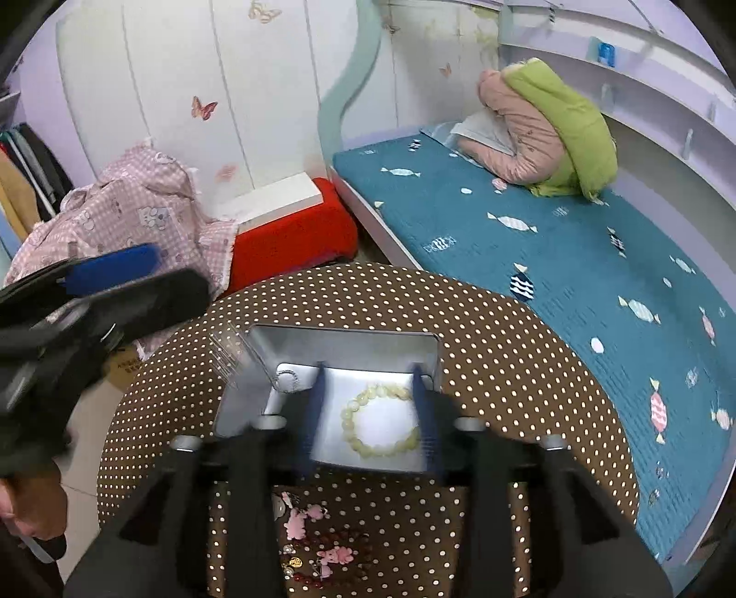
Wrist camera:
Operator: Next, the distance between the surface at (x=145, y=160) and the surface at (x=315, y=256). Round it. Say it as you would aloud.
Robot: eighty-seven centimetres
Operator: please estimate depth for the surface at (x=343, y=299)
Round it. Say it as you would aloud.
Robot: thirty-one centimetres
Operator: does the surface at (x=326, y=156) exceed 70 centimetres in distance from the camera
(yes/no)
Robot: yes
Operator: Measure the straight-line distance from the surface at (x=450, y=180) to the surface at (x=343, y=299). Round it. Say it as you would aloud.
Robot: ninety-three centimetres
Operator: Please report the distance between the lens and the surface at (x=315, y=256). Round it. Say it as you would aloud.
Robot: one hundred twenty-seven centimetres
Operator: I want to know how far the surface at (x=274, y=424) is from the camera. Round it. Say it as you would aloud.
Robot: eight centimetres
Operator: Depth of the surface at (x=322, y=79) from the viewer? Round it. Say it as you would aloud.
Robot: one hundred centimetres
